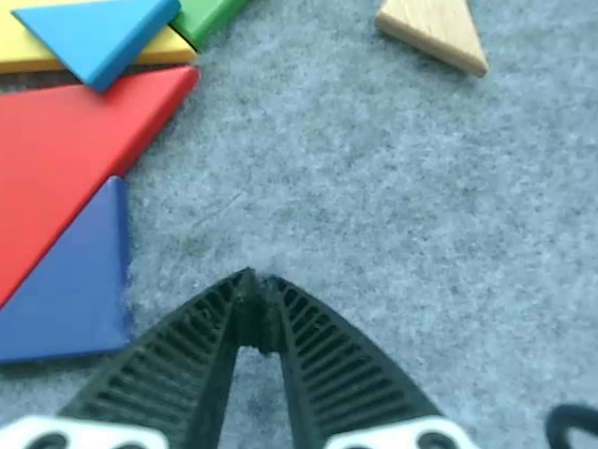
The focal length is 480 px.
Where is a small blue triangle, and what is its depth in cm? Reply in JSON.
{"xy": [99, 36], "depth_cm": 13.0}
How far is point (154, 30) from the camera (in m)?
0.133
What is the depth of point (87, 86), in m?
0.137
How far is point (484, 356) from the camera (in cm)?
12.8
